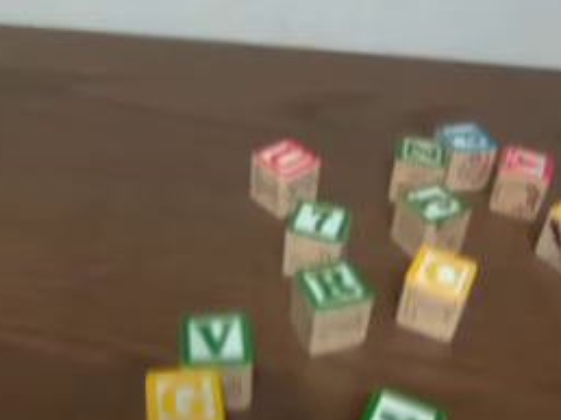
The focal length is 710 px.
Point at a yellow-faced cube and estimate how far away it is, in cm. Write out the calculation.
Position in the image: (442, 275)
Edges: (419, 333), (449, 254)
Span in the image = sqrt((449 - 419)**2 + (333 - 254)**2) = 85 px
Physical span ~ 4.2 cm
Depth = focal length * physical span / span in the image = 710 * 4.2 / 85 = 35.1 cm
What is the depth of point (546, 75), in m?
0.580
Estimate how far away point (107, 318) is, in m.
0.358
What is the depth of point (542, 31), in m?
0.572
